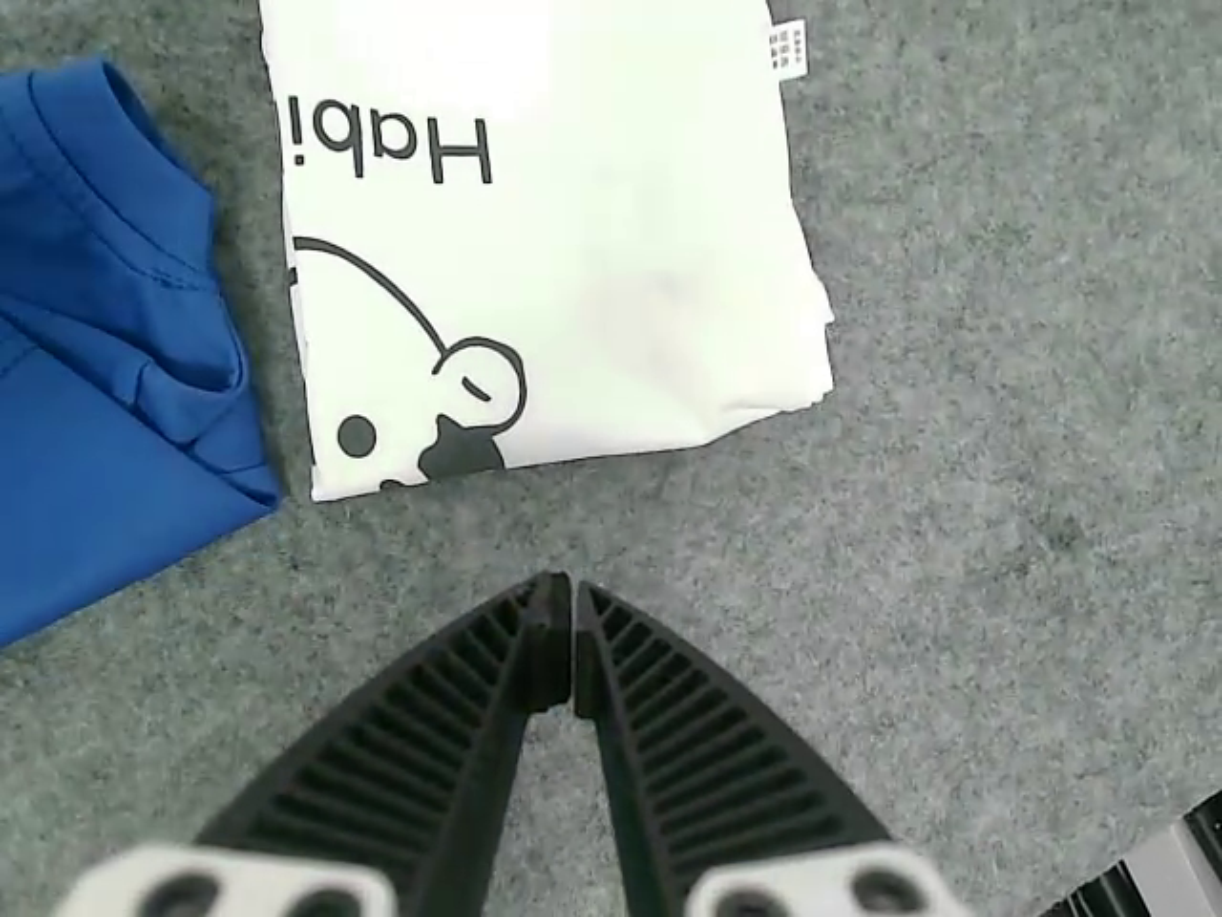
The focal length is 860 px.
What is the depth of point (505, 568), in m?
0.247
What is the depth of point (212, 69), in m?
0.241
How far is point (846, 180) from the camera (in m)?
0.280
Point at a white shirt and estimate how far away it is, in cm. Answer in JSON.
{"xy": [556, 230], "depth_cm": 24.4}
